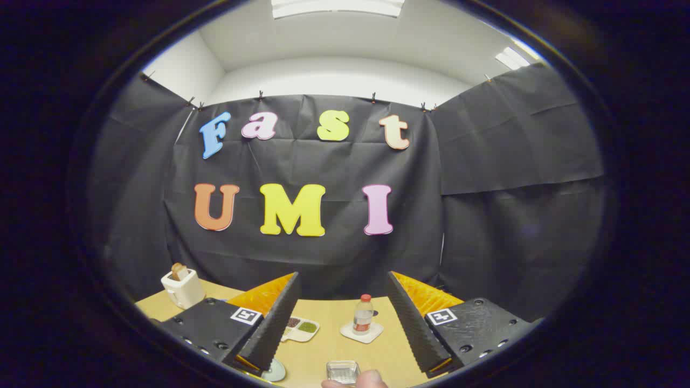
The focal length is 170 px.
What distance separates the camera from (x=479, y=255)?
63.3 centimetres

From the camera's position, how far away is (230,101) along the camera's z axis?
82.8 centimetres

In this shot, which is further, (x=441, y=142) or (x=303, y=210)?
(x=441, y=142)

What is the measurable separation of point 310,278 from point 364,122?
1108mm

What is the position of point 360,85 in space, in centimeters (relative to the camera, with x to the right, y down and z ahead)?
(8.5, -99.4, 107.6)

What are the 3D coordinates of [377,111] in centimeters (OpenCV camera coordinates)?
(19.3, -69.0, 106.0)

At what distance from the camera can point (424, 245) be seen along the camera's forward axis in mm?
909

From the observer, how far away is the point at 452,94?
1.126m

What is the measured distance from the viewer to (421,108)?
3.613 feet

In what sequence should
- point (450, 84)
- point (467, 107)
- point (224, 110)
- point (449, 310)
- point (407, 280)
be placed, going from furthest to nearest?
point (450, 84), point (224, 110), point (467, 107), point (407, 280), point (449, 310)

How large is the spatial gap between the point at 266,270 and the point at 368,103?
137.4cm

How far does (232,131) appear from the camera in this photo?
0.812m

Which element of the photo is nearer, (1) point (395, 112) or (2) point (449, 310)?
(2) point (449, 310)

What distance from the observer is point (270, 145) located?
2.810 feet

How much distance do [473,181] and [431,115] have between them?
71.9 centimetres

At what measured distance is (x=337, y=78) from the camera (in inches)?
41.39

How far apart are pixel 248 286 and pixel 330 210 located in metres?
0.698

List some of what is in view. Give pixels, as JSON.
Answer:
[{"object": "wooden table", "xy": [323, 345]}, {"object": "wire cutlery holder", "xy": [343, 371]}, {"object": "white coaster", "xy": [365, 337]}, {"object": "pale green plate", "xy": [276, 371]}, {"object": "white divided dish", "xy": [299, 328]}, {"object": "white toaster", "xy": [182, 287]}]
